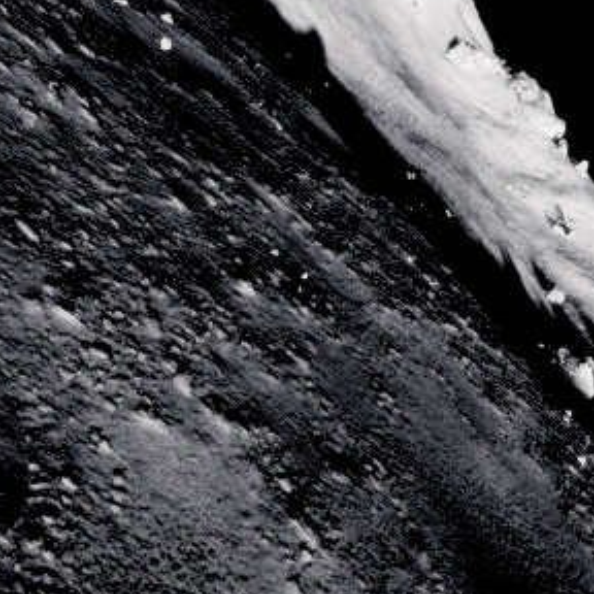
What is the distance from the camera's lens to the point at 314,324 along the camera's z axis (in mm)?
2296

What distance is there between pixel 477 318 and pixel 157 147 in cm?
255

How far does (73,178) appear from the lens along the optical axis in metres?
1.76

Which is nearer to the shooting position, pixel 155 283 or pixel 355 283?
pixel 155 283

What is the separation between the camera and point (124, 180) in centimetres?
196

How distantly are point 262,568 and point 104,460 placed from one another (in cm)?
38

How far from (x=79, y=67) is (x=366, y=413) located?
5.03 ft

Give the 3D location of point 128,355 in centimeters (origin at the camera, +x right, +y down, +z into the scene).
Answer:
(-36, 12, 148)

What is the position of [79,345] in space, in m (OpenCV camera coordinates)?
(-0.44, 0.09, 1.38)

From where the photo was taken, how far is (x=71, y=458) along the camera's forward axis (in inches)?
47.1

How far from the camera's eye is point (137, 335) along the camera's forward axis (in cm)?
154

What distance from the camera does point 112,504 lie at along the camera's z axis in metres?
1.20

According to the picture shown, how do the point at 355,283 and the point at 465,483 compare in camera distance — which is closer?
the point at 465,483

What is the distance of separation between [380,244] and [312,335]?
1540 millimetres

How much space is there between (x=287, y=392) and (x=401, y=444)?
0.51m

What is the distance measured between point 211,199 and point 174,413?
106cm

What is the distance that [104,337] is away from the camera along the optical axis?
1.45 meters

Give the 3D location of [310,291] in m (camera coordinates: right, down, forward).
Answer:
(0.05, -0.03, 2.46)

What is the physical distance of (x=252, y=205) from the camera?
2.61 metres

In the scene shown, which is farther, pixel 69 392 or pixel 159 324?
pixel 159 324

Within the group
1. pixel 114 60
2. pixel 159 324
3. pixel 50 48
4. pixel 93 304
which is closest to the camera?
pixel 93 304

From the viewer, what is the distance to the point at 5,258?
4.51 ft

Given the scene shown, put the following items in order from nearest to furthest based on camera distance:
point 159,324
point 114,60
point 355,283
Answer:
1. point 159,324
2. point 114,60
3. point 355,283
